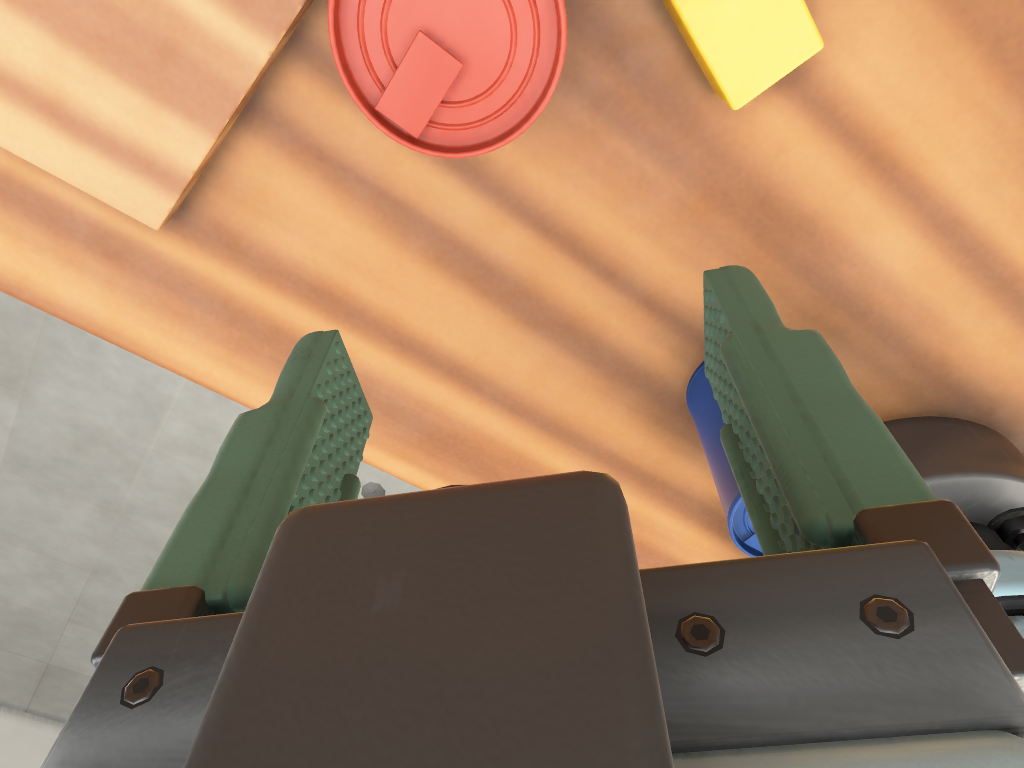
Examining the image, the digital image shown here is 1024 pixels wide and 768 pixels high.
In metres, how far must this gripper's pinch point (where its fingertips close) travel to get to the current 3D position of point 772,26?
0.154

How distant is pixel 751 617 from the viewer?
2.58 inches

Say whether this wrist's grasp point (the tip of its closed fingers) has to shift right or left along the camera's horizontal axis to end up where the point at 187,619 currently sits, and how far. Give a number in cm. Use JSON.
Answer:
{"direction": "left", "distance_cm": 4.3}

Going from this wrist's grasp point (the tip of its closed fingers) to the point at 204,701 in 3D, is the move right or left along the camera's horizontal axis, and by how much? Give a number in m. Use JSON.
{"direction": "left", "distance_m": 0.036}

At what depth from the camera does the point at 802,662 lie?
2.40 inches

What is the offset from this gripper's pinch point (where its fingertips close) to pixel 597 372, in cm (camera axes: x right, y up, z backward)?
(4.1, -0.2, -18.1)

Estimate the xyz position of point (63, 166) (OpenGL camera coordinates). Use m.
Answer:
(-0.183, 0.089, -0.265)

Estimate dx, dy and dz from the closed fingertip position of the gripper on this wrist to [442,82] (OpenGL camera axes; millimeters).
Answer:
(-22, 73, -18)

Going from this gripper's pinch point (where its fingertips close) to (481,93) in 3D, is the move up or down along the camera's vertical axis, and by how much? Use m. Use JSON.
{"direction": "up", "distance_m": 0.071}

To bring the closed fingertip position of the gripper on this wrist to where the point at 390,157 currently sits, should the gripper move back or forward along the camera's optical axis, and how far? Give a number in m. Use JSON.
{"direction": "forward", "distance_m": 0.117}

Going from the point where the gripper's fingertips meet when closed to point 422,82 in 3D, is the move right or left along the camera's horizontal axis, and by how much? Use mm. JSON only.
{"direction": "left", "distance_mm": 27}

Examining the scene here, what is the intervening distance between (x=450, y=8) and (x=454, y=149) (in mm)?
35

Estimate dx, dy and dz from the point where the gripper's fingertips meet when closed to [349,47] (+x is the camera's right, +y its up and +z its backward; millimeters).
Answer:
(-46, 81, -15)

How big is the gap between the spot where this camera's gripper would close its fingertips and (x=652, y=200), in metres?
0.157

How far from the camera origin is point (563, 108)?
0.263 m

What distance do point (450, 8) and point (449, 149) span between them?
3.5 cm

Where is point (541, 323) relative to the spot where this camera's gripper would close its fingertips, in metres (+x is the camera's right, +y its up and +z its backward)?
(0.011, 0.021, -0.164)

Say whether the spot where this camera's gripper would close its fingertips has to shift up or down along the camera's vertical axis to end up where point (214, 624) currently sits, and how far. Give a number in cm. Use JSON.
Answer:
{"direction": "down", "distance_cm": 3.7}

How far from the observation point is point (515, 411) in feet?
1.165

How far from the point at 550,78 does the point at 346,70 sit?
55 millimetres
